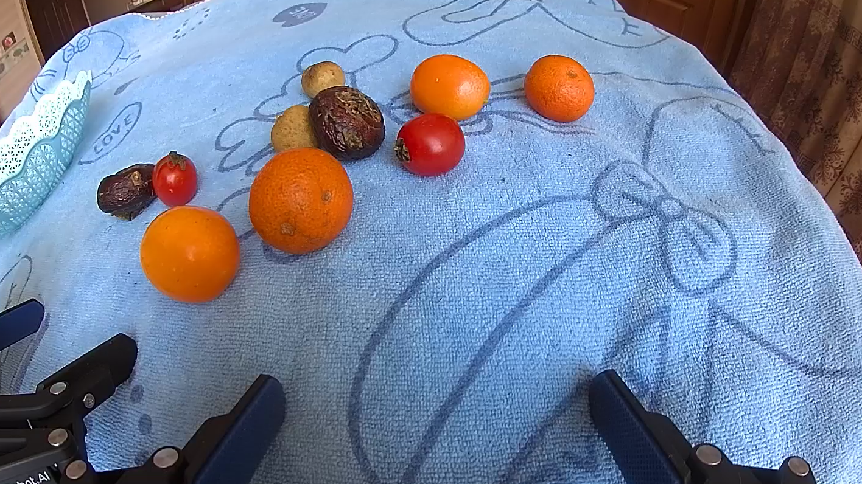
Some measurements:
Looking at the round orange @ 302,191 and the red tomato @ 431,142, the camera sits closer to the round orange.
